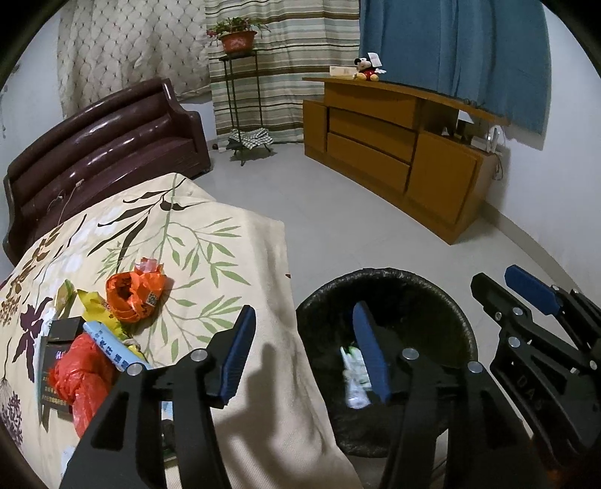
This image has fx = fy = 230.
If you measured straight from the spot at (288, 333) to the spot at (177, 116) with a ruler, what would you get, in cm? Digits only.

204

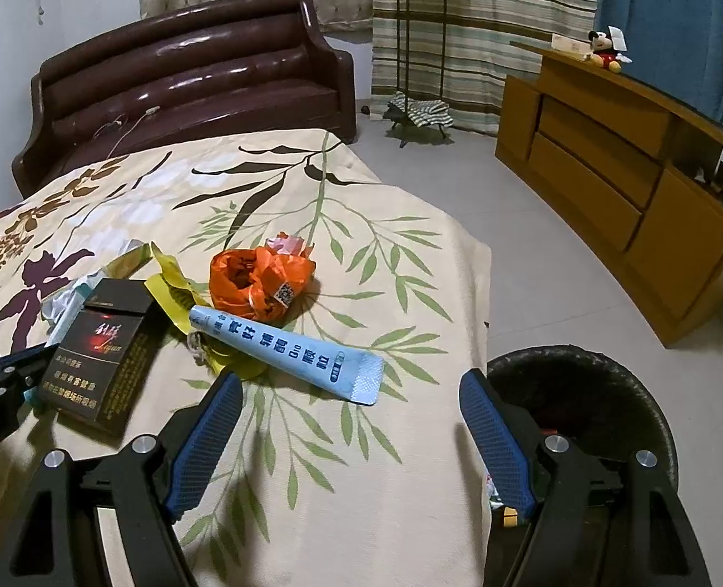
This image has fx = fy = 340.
If you measured straight from the spot at (464, 185) to the spot at (241, 301) with a ruler, what would you get, in cm? Digits only.

151

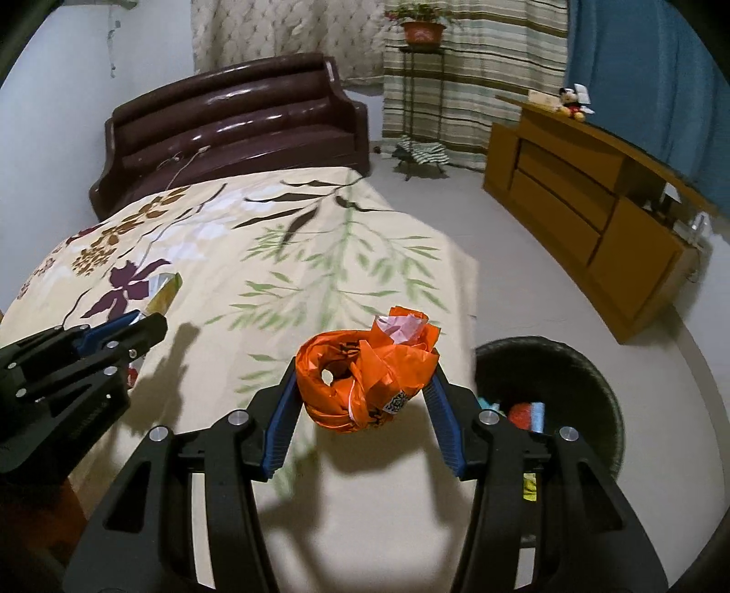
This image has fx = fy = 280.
If you measured straight from the spot at (594, 215) to the spot at (127, 245) with a ruler, what would you get, in cm? Digits only.

143

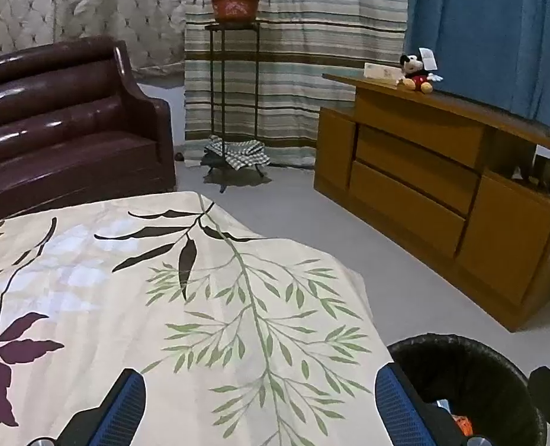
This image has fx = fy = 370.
If you measured straight from the spot at (241, 265) to the spot at (306, 290) with a ruler, what would you get, in cm? Digits only.

7

